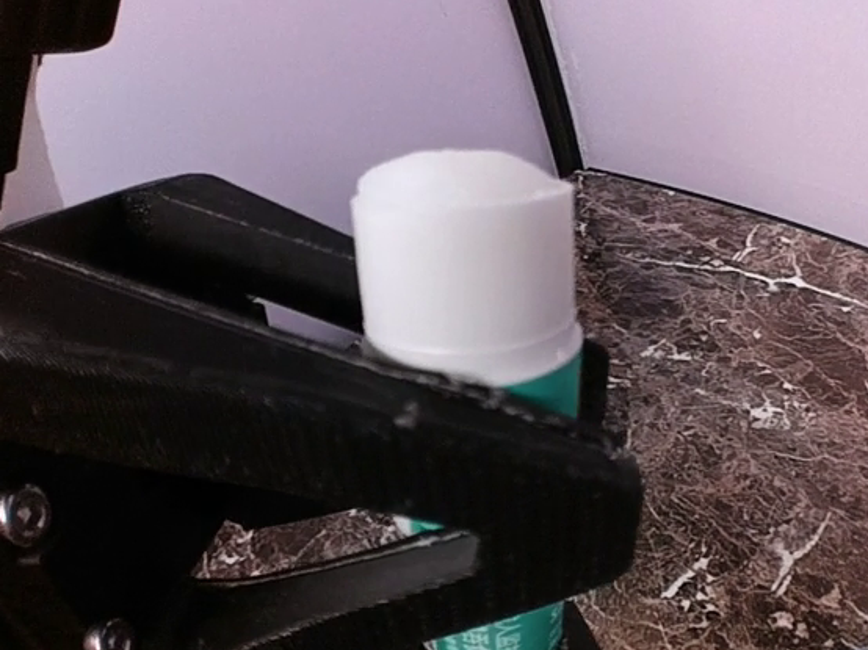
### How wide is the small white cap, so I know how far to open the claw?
2.0 centimeters

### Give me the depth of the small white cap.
4.4 centimeters

